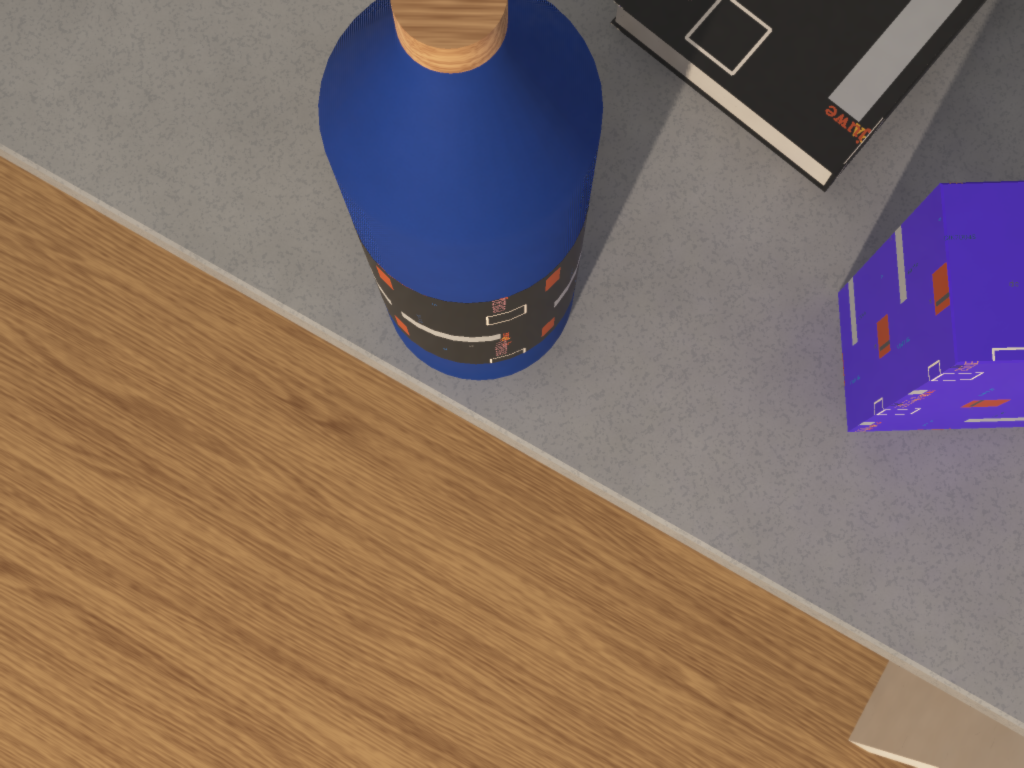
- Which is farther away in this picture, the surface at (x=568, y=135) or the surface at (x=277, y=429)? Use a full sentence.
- Comparing the surface at (x=568, y=135) with the surface at (x=277, y=429), the object at greater depth is the surface at (x=277, y=429).
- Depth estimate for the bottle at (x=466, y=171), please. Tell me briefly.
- The bottle at (x=466, y=171) appears at a camera distance of 0.412m.
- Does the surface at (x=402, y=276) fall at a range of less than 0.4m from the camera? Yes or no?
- No
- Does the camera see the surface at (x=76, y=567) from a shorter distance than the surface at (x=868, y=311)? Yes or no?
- No
